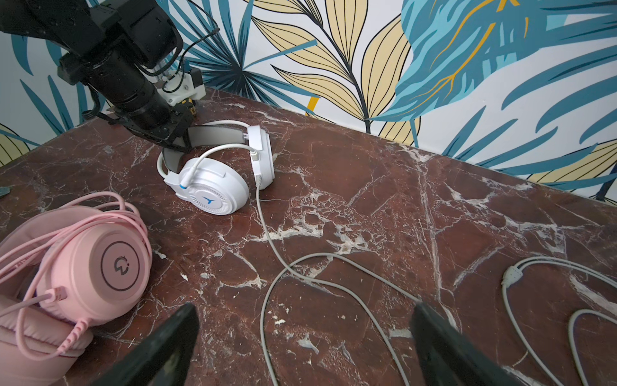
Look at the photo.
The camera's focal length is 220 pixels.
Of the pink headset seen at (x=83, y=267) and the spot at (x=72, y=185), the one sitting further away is the spot at (x=72, y=185).
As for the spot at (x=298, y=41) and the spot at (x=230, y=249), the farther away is the spot at (x=298, y=41).
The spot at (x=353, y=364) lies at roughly 24.0 centimetres from the camera.
